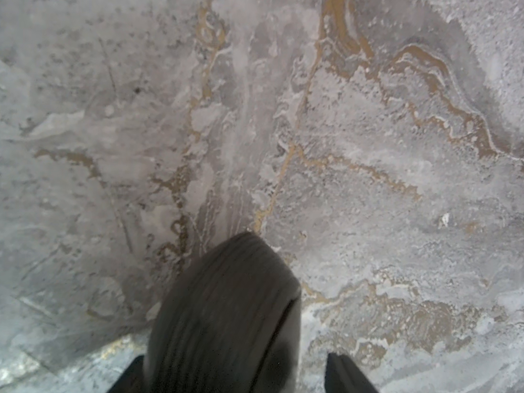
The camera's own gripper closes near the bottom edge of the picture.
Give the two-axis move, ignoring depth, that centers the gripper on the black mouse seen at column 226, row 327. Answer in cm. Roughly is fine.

It needs 0 centimetres to the left and 3 centimetres up.

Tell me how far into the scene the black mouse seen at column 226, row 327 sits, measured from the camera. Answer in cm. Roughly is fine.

7 centimetres, roughly.

